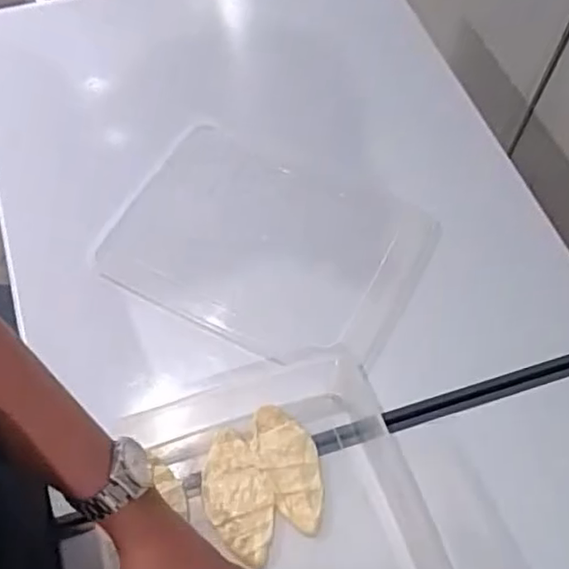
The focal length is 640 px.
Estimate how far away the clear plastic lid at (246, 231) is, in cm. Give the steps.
Edges: (143, 186), (402, 314)
True span ≈ 35.7 cm
Apparent span = √((402 - 143)² + (314 - 186)²) = 289 px
Depth = focal length · true span / apparent span = 640 · 35.7 / 289 = 79.1 cm
